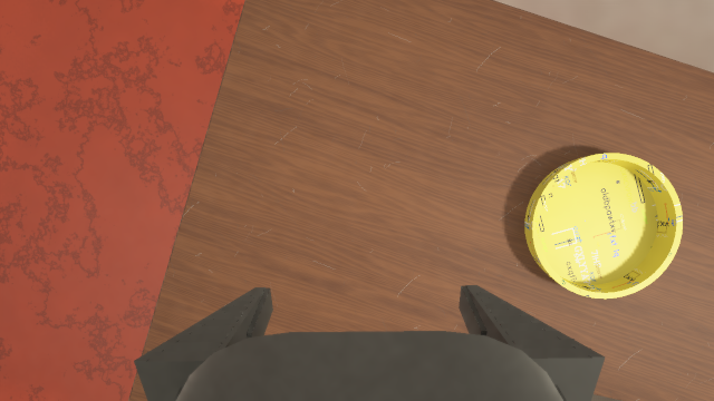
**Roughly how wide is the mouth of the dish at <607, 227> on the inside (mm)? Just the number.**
101

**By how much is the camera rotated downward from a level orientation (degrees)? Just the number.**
85

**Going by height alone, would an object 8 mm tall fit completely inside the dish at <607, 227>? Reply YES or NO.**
YES

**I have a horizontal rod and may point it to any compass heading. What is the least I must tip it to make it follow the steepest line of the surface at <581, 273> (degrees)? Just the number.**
0

